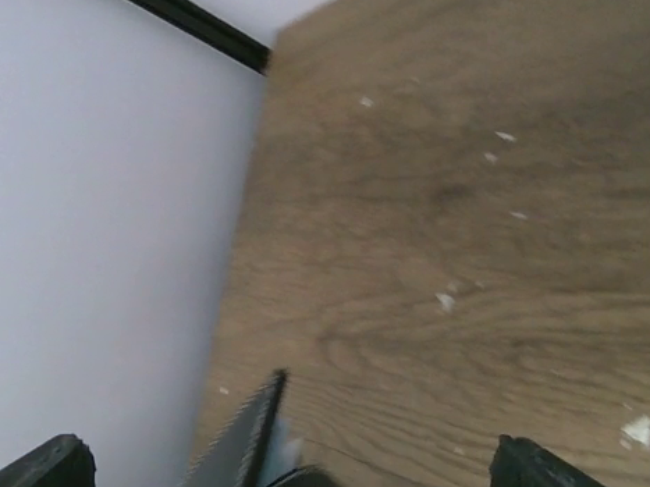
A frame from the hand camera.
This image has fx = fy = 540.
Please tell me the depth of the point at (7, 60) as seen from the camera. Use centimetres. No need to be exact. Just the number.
61
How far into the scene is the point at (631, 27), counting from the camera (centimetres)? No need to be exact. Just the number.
40
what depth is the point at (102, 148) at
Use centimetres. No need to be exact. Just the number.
68
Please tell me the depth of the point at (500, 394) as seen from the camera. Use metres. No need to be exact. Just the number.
0.39
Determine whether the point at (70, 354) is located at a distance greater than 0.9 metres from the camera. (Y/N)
N
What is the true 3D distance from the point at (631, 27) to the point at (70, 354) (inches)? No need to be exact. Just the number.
25
